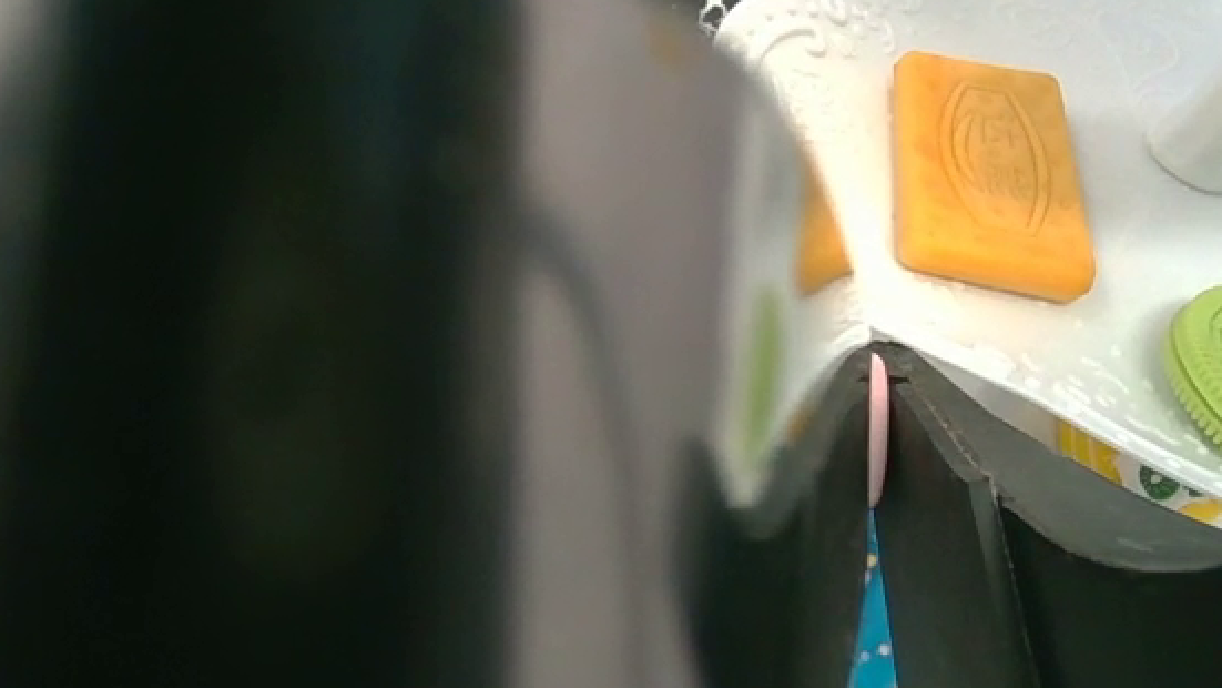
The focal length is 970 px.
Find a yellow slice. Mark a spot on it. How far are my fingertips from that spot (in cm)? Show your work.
Where the fingertips would meet: pixel (685, 366), depth ~ 14.9 cm
Yellow slice: pixel (985, 187), depth ~ 18.1 cm
Ahead = object depth - fingertip depth = 18.1 - 14.9 = 3.2 cm
Right of the fingertips ~ 5.5 cm
Down from the fingertips ~ -3.0 cm
Distance = sqrt(ahead**2 + right**2 + down**2) = sqrt(3.2**2 + 5.5**2 + (-3.0)**2) = 7.0 cm
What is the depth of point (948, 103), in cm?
19.4
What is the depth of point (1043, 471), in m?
0.093
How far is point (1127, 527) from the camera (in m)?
0.075
